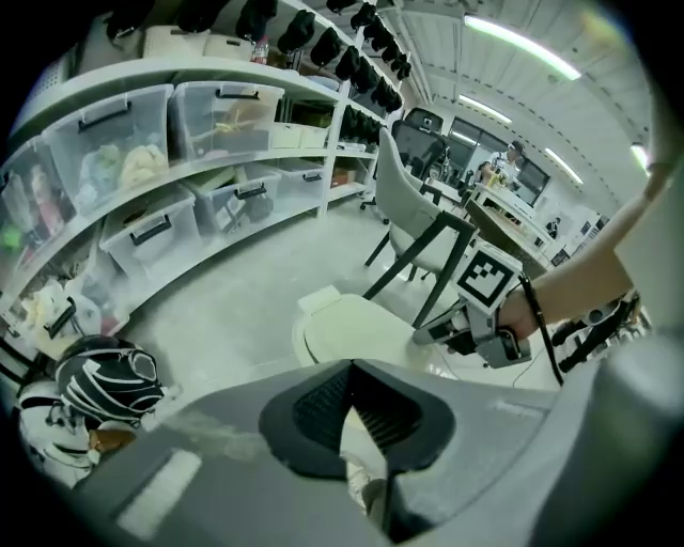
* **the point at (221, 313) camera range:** 67.4 centimeters.
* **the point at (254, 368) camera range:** 56.5 centimeters.
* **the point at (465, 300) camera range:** 18.1 centimeters.
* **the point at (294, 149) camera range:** 80.5 centimeters.
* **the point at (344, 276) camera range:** 102.2 centimeters.
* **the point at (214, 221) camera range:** 68.2 centimeters.
